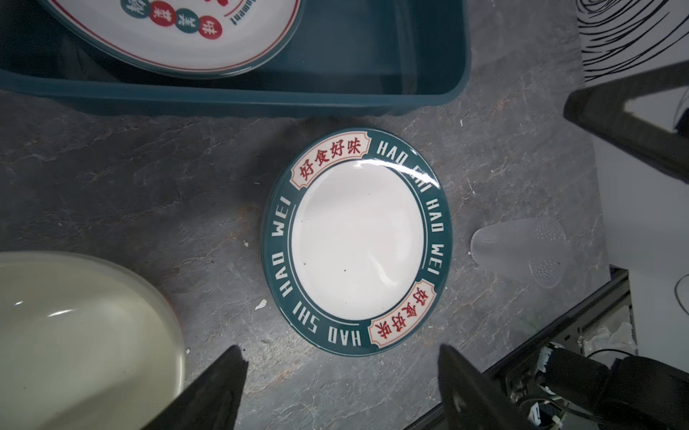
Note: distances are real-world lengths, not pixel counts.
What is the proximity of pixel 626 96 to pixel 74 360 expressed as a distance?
1.041 ft

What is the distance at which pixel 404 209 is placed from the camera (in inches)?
10.61

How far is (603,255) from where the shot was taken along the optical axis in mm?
463

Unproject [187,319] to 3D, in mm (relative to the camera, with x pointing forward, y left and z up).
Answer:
(200, 128, -78)

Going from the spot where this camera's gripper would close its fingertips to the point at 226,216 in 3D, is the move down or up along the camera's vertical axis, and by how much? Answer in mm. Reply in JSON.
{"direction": "up", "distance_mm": 53}

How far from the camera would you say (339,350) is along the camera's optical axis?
21.4cm

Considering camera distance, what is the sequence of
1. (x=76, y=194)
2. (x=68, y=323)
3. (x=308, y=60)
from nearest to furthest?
(x=68, y=323), (x=76, y=194), (x=308, y=60)

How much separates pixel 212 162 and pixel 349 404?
0.265m

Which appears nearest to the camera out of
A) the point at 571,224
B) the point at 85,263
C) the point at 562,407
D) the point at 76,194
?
the point at 85,263

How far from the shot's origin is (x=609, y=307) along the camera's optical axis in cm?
45.9

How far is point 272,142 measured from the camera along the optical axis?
230 millimetres

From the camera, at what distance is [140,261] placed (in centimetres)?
18.9

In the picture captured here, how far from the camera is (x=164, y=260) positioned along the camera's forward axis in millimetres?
194

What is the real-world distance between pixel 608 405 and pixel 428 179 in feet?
1.133

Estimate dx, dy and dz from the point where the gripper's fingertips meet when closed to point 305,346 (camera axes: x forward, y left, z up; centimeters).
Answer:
(14.5, 3.5, -6.7)

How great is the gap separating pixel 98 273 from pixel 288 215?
12.3 centimetres

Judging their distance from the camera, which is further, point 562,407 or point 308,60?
point 562,407

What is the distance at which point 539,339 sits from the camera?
37.9 cm

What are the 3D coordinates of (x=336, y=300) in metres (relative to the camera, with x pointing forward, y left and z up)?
(0.233, 0.005, -0.073)

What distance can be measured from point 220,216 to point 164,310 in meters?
0.106

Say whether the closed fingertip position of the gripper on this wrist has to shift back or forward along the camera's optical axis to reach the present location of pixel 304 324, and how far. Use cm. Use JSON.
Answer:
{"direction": "forward", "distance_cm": 11.1}

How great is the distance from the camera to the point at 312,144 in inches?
8.18

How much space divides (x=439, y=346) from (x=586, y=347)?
1.063 ft

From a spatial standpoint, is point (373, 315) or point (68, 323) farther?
point (373, 315)

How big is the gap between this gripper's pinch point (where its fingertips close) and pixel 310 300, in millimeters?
128

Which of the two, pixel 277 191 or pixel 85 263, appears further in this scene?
pixel 277 191

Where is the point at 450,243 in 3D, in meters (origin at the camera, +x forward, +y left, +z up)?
(0.267, -0.121, -0.026)
